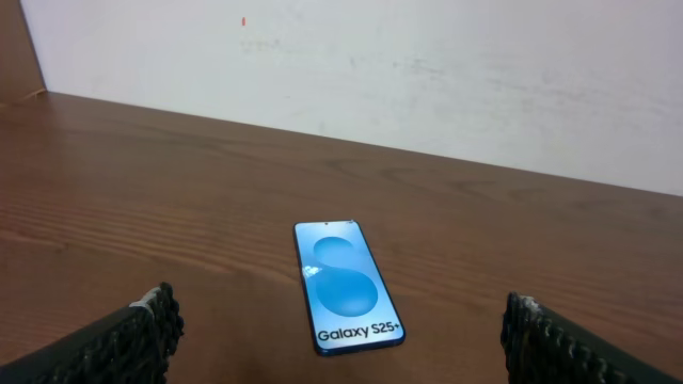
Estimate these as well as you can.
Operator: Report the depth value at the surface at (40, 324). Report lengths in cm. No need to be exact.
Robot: approximately 25 cm
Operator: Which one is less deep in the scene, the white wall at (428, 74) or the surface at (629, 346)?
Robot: the surface at (629, 346)
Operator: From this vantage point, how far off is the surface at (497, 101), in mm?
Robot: approximately 572 mm
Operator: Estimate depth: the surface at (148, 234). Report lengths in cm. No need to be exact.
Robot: approximately 35 cm
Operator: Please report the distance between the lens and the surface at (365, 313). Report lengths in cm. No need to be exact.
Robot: approximately 29 cm
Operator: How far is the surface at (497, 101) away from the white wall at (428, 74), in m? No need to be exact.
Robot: approximately 0.13 m
